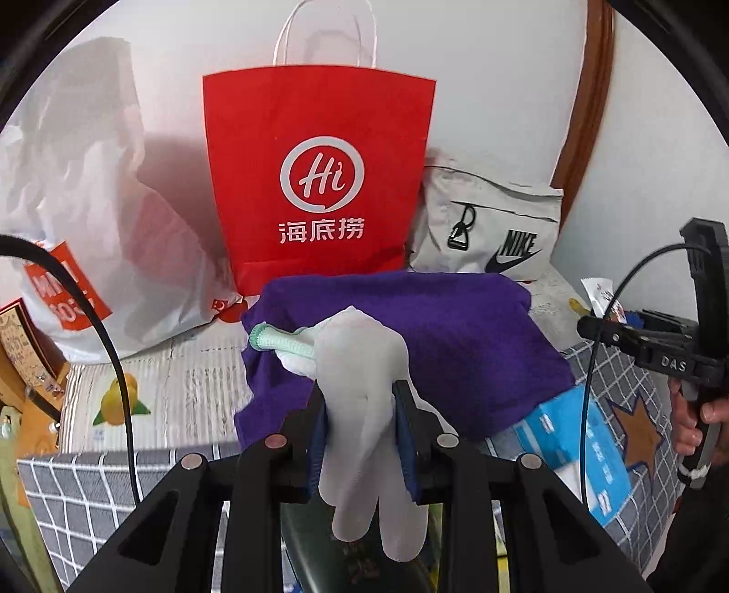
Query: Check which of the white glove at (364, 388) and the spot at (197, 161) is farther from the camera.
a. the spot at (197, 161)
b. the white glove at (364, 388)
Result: a
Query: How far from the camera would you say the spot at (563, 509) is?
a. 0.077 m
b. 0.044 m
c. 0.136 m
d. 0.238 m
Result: b
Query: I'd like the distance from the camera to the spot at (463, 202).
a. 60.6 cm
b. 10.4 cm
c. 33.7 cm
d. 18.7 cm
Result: c
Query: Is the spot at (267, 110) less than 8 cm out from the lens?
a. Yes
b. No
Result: b
